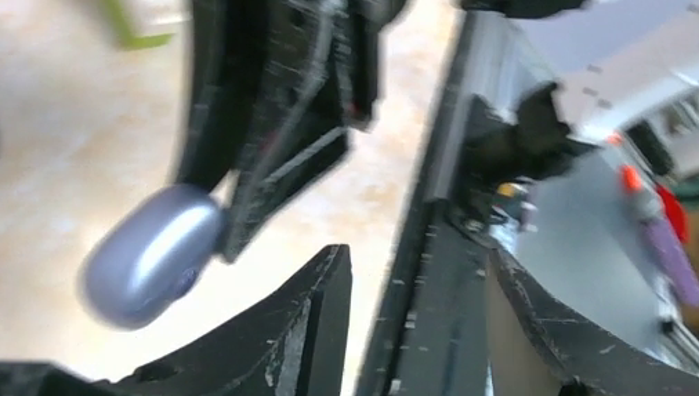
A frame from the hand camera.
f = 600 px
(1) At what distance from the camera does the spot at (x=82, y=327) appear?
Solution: 14.2 inches
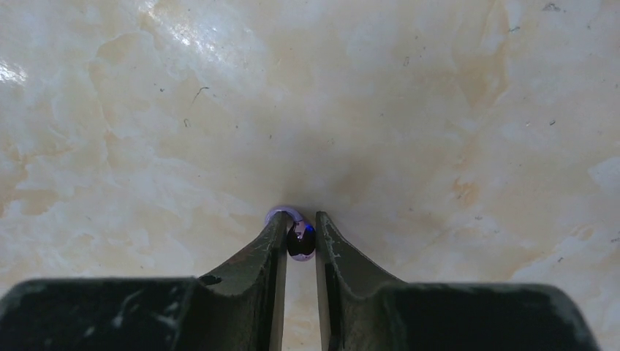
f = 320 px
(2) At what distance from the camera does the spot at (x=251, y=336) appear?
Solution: 2.2 inches
